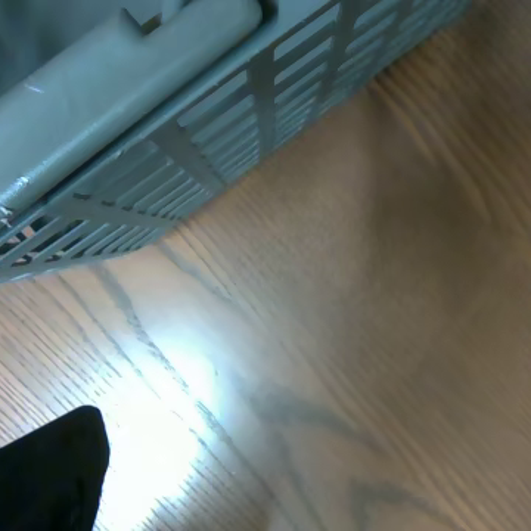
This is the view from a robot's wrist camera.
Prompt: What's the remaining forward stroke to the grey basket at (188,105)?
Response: 64 mm.

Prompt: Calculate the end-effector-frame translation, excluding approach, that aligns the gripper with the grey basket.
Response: 38 mm to the left, 54 mm up.

